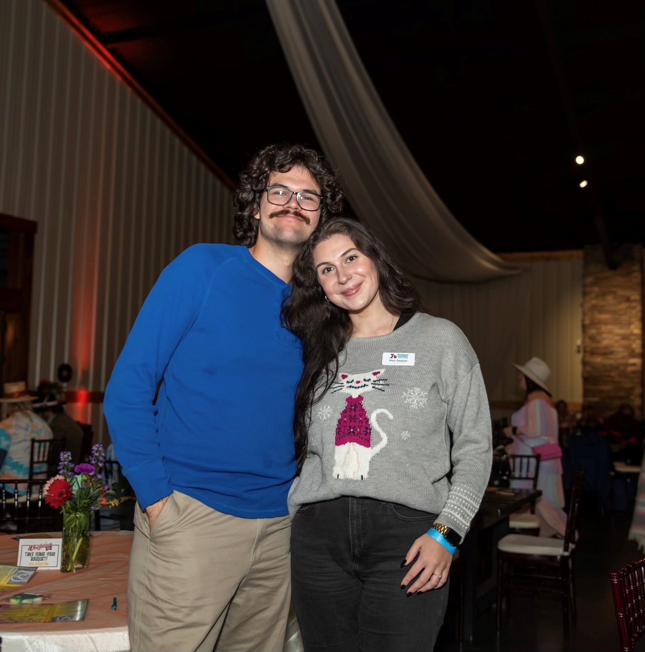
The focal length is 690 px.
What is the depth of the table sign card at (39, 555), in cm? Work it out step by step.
Endpoints: (18, 553), (61, 553)
Real size ≈ 12.6 cm
Apparent size = 61 - 18 = 43 px
Distance = focal length · real size / apparent size = 690 · 12.6 / 43 = 202.2 cm
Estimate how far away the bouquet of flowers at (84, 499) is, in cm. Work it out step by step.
Endpoints: (61, 452), (87, 564)
Real size ≈ 34.7 cm
Apparent size = √((87 - 61)² + (564 - 452)²) = 115 px
Distance = focal length · real size / apparent size = 690 · 34.7 / 115 = 208.2 cm
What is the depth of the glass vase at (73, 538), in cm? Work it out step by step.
Endpoints: (76, 512), (74, 571)
Real size ≈ 17.3 cm
Apparent size = √((76 - 74)² + (571 - 512)²) = 59 px
Distance = focal length · real size / apparent size = 690 · 17.3 / 59 = 202.3 cm
